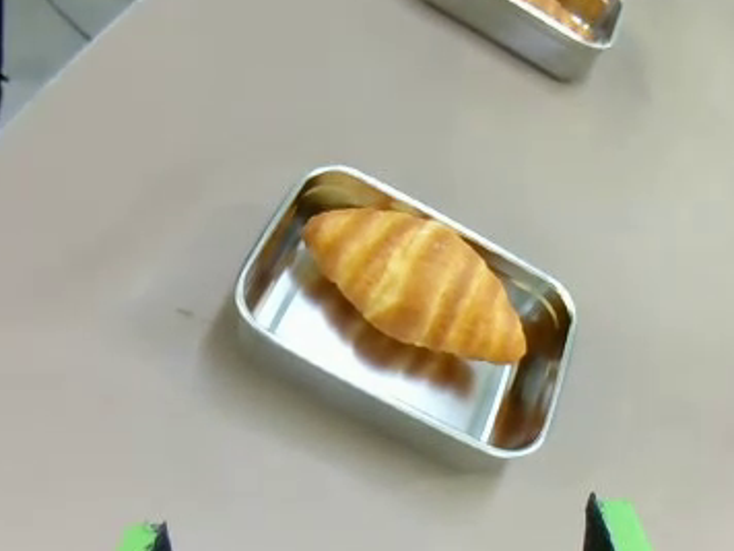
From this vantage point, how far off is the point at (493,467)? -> Approx. 428 millimetres
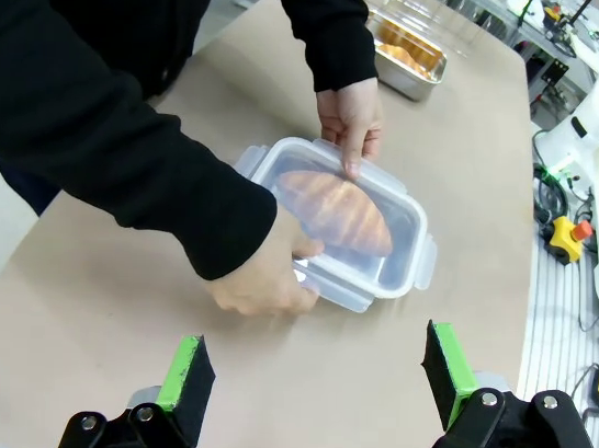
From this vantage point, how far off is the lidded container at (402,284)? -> Approx. 386 millimetres
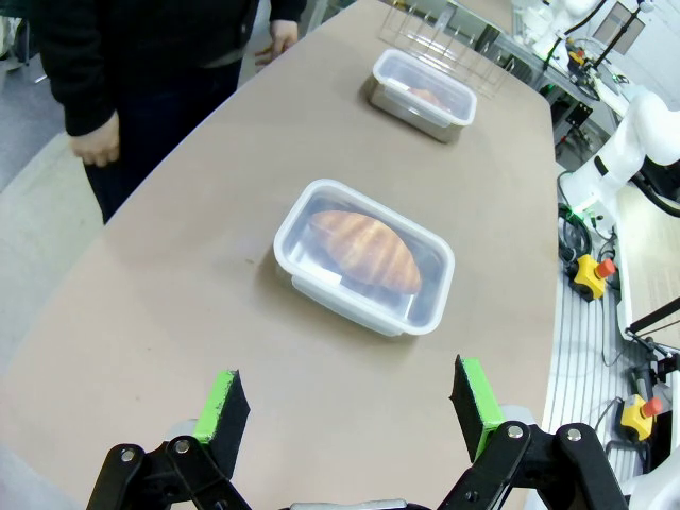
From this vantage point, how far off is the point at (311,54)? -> Approx. 664 millimetres
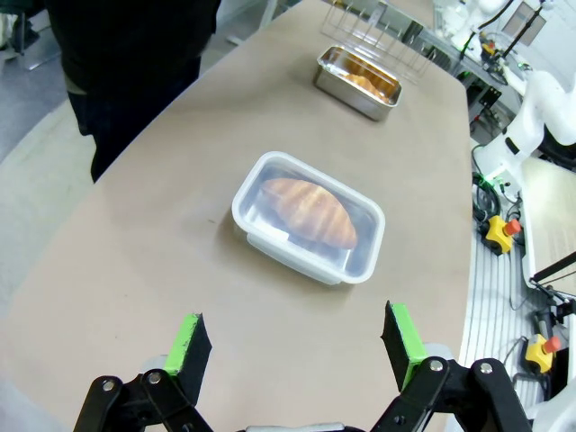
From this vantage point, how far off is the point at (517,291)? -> Approx. 746 millimetres
